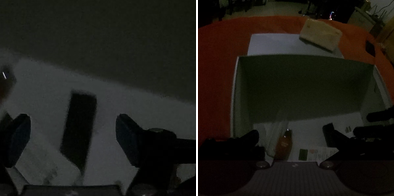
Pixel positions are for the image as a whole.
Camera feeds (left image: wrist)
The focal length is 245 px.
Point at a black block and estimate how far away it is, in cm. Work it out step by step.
Position in the image: (79, 129)
Edge pixels: (71, 162), (85, 93)
Span in the image = √((85 − 71)² + (162 − 93)²) = 70 px
Physical span ≈ 8.1 cm
Distance from the camera = focal length × physical span ÷ span in the image = 245 × 8.1 ÷ 70 = 28.4 cm
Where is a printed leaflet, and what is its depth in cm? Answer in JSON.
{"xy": [41, 162], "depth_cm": 26.2}
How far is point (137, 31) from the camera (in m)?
0.286
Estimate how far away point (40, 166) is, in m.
0.261
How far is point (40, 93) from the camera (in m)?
0.292
